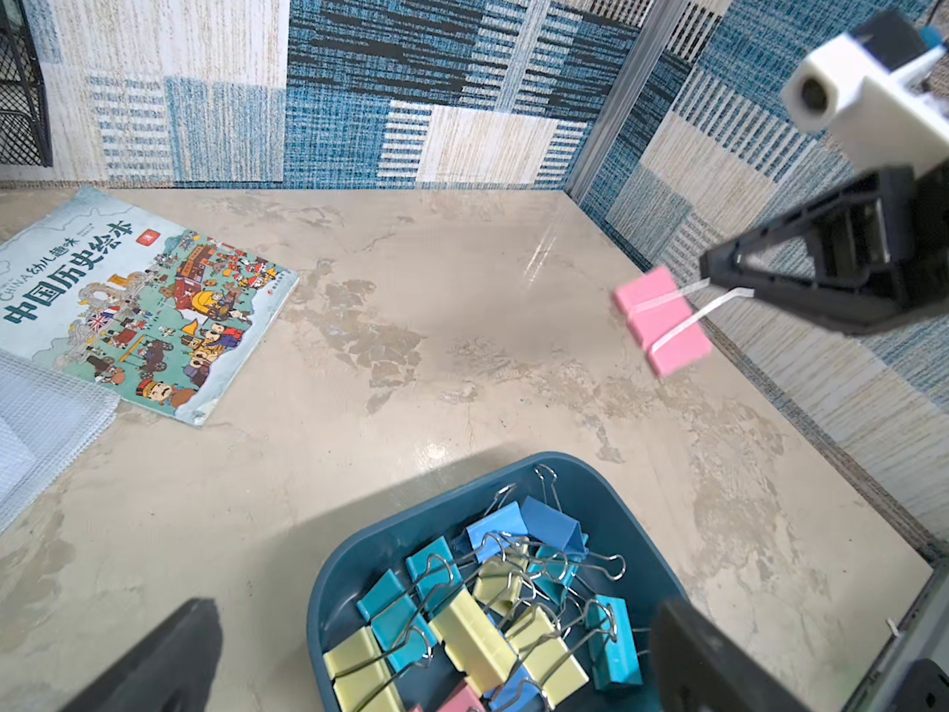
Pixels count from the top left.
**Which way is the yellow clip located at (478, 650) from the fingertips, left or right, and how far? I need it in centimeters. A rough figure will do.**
2 right

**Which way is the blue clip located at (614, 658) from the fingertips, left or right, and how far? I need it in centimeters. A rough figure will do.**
12 right

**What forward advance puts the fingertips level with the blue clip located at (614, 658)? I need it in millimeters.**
133

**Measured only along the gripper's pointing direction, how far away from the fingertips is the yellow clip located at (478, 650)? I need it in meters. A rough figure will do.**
0.11

